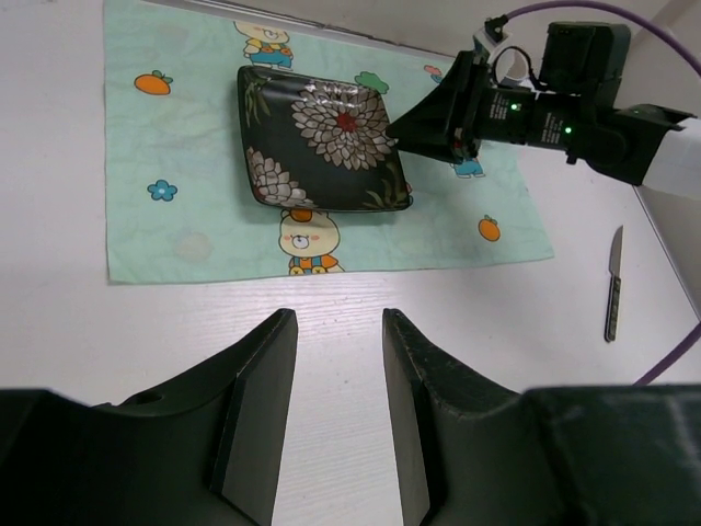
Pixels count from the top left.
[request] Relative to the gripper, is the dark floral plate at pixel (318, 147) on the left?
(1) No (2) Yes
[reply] 2
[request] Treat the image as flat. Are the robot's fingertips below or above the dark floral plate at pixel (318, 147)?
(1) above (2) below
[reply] 2
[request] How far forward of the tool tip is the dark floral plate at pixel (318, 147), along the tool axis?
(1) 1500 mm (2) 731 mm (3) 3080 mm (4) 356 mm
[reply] 4
